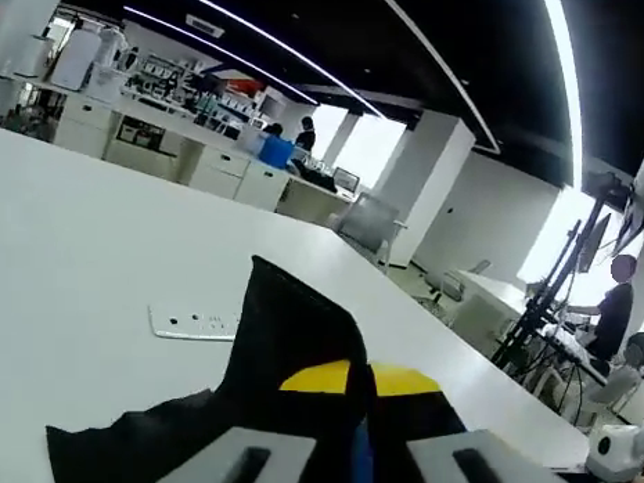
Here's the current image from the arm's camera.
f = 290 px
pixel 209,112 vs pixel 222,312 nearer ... Pixel 222,312
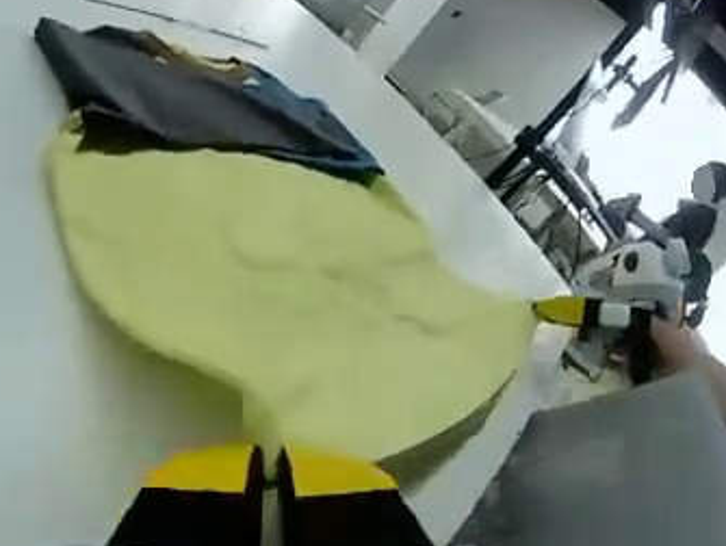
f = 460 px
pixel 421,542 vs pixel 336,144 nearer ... Pixel 421,542
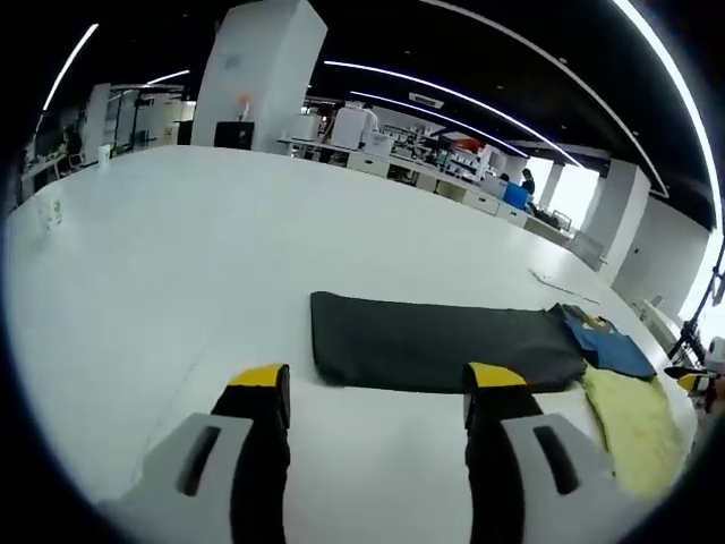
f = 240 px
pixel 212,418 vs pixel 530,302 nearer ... Pixel 212,418
